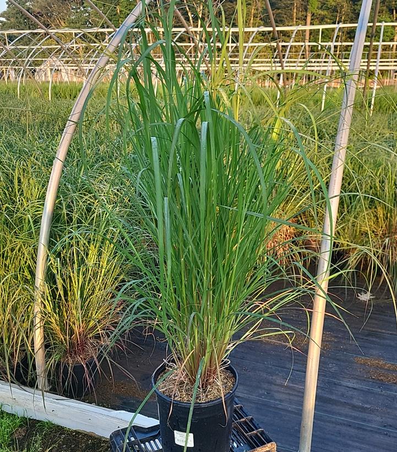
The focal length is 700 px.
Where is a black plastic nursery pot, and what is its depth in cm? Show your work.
Position in the image: (77, 378)
Opposite edges: (56, 386), (98, 370)
Apparent span = sqrt((98 - 56)**2 + (386 - 370)**2) = 45 px
Actual span ~ 27.0 cm
Distance = focal length * actual span / apparent span = 700 * 27.0 / 45 = 420.0 cm
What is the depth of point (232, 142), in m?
3.206
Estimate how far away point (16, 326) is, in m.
4.120
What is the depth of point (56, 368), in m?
4.243
